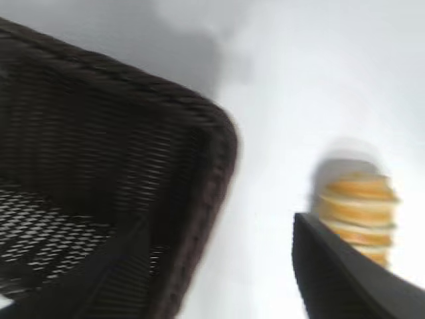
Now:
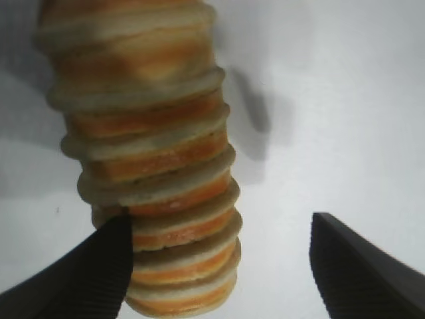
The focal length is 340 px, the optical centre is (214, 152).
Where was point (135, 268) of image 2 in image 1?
moved
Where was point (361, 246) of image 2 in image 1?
on the gripper
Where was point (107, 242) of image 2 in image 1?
on the gripper
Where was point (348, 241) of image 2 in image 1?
on the gripper
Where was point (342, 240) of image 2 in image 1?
on the gripper
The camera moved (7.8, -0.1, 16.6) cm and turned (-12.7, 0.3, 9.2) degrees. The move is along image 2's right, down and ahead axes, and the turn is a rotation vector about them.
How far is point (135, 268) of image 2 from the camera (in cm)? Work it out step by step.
Same point in image 1: it moved, so can't triangulate
Depth ≈ 12.1 cm
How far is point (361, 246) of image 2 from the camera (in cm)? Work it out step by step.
Same point in image 1: it moves with the camera, so can't triangulate
Depth ≈ 9.4 cm
